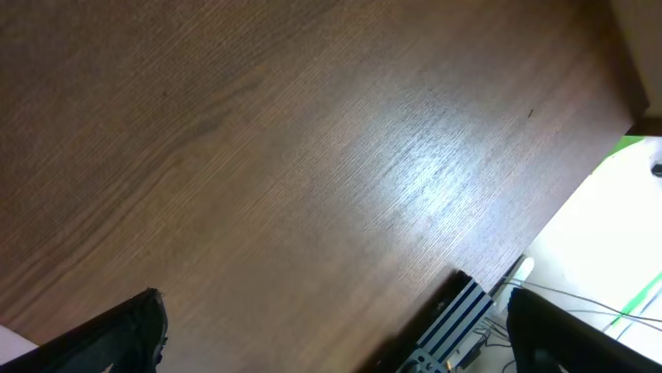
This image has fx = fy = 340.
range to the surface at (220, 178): 307 mm
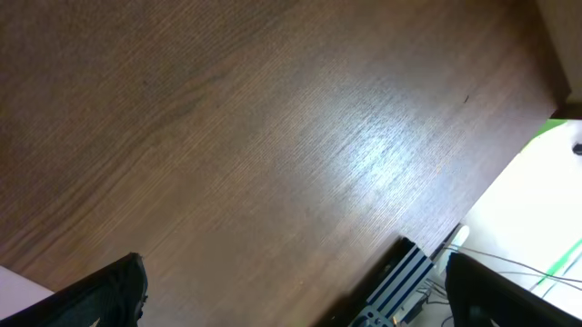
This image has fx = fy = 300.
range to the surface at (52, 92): 257 mm
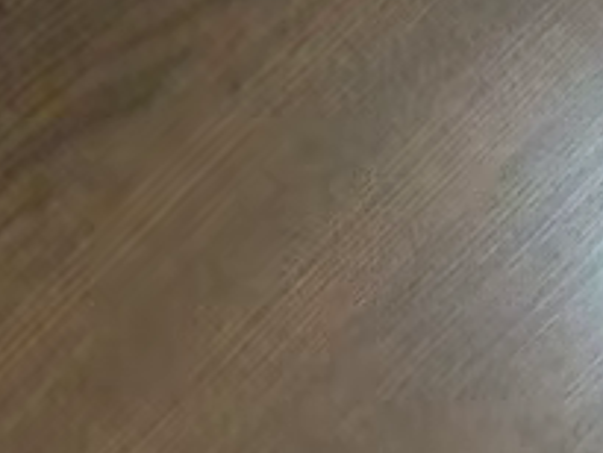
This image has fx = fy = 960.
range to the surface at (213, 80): 313 mm
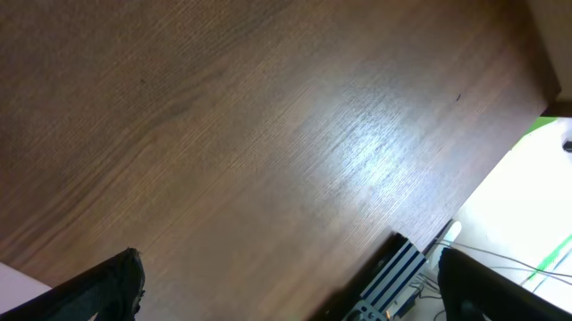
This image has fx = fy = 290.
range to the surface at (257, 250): 356 mm
